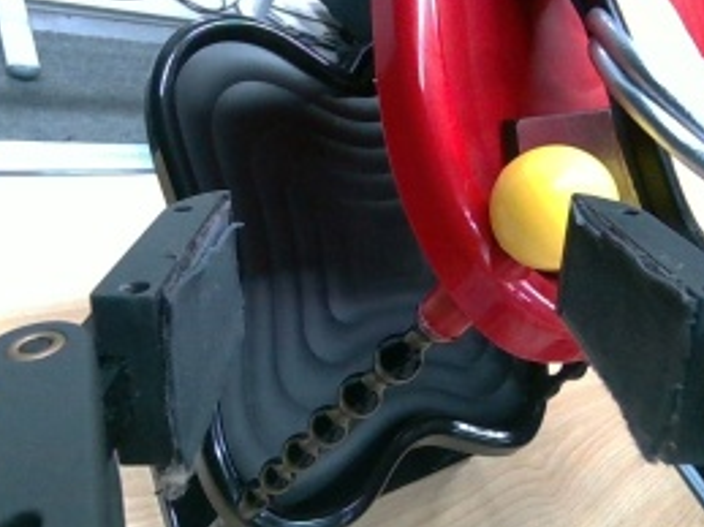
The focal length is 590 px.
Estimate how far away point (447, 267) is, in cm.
16.3
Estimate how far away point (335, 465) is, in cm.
34.3
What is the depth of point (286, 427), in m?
0.341
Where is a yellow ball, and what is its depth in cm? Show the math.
Pixel: (553, 172)
Opposite edges: (506, 249), (583, 153)
Size in the image = sqrt((583 - 506)^2 + (249 - 153)^2) = 123 px
Actual size: about 3.0 cm
Depth = focal length * actual size / size in the image = 590 * 3.0 / 123 = 14.4 cm
